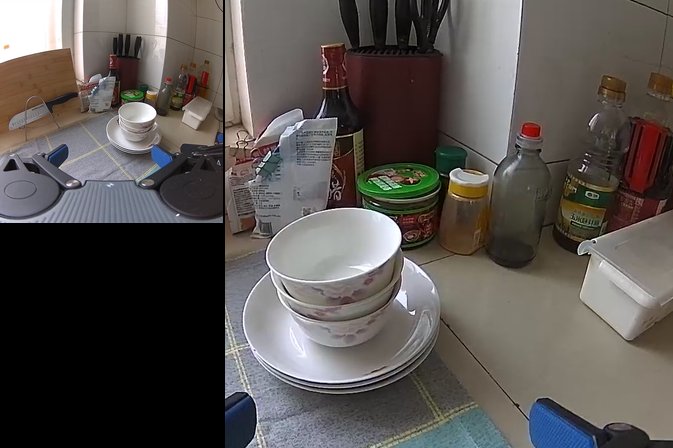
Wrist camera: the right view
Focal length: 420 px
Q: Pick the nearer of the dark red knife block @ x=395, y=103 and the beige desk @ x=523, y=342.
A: The beige desk
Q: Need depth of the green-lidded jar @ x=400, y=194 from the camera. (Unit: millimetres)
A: ~488 mm
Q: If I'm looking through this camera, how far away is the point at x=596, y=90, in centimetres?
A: ~52.6 cm
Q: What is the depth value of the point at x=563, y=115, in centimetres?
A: ~51.2 cm
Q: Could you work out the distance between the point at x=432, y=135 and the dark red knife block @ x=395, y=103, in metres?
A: ~0.079 m
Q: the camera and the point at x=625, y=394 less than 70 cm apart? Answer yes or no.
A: Yes
